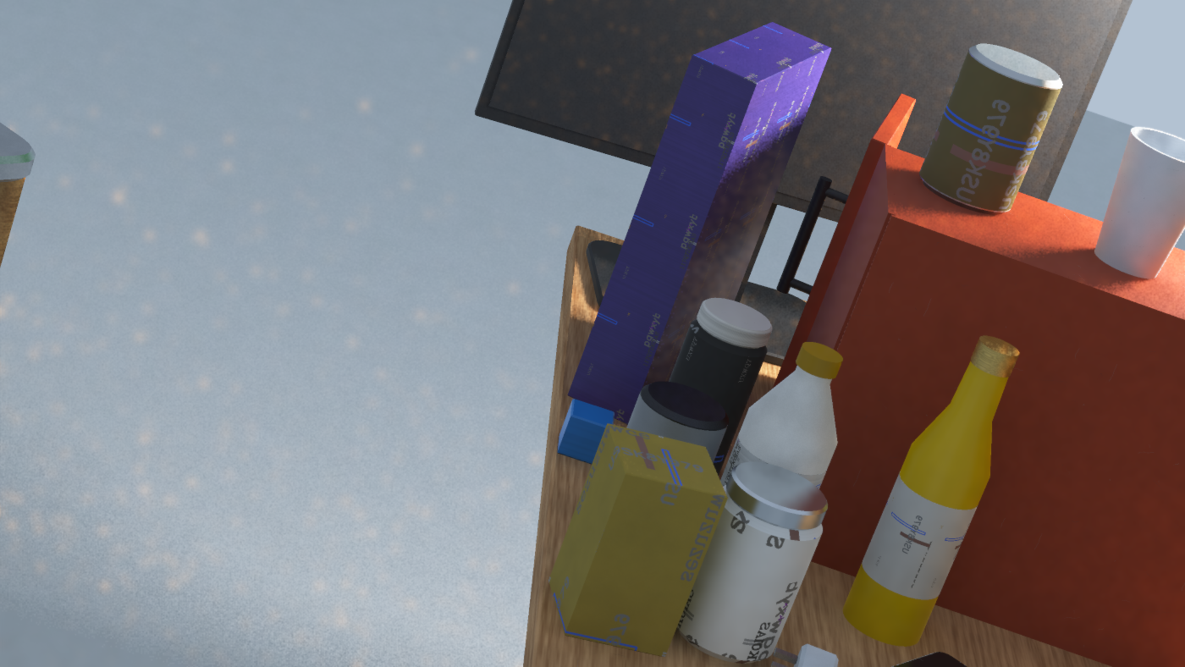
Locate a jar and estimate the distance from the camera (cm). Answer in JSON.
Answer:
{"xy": [753, 563], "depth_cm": 188.6}

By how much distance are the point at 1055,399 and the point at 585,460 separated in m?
0.357

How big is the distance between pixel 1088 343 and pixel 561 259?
2.544 m

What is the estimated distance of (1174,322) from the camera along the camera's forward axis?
2.028 meters

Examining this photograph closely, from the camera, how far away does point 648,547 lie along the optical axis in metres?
1.856

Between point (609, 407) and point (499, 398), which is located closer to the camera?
point (609, 407)

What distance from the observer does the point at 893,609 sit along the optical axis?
202.0 cm

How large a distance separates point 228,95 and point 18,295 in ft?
3.542

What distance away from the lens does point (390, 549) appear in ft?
11.201

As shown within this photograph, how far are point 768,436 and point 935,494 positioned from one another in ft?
0.443

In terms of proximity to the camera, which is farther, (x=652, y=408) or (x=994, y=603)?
(x=994, y=603)

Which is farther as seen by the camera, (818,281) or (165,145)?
(165,145)

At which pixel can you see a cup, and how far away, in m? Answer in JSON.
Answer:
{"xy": [1145, 205], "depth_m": 2.061}

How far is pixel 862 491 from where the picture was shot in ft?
6.869

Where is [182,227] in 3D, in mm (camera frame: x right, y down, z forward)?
(-600, -156, 4131)

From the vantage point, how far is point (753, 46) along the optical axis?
87.76 inches

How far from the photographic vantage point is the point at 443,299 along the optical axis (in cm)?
421.8

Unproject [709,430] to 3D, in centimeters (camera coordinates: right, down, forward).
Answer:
(8.2, 6.8, 196.6)

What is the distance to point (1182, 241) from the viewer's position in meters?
5.910
